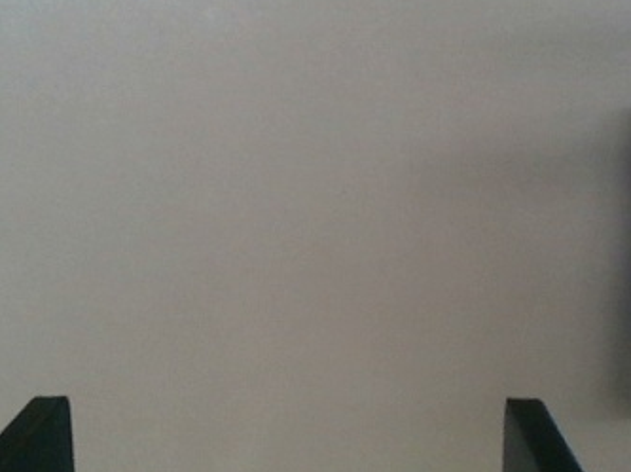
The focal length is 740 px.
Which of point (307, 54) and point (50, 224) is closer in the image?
point (307, 54)

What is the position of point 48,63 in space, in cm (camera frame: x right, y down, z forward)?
(-21.1, -13.7, 57.4)

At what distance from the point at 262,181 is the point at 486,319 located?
0.221 m

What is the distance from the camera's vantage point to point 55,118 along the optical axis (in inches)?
23.22

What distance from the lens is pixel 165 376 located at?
66.5 centimetres

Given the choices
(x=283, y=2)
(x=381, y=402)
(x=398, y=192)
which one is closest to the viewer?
(x=283, y=2)

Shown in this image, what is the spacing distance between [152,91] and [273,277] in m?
0.182

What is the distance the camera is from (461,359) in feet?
2.093

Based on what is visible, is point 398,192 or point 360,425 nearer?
point 398,192

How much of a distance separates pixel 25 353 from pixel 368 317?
1.005ft

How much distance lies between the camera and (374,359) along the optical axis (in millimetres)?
644

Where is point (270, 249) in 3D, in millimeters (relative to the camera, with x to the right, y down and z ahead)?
(-37, 10, 616)

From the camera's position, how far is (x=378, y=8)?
541mm

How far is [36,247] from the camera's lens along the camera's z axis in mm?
631

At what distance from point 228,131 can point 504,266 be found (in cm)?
25.1

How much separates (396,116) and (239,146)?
5.02 inches

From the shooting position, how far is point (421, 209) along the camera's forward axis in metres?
0.594

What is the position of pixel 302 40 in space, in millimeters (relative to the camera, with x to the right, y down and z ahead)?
(-10, -150, 553)

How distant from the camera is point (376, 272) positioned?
0.615 metres

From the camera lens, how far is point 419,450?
672 millimetres

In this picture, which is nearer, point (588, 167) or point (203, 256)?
point (588, 167)

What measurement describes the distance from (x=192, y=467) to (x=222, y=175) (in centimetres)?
28.2

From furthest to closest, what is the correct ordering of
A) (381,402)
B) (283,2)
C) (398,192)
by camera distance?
(381,402) → (398,192) → (283,2)
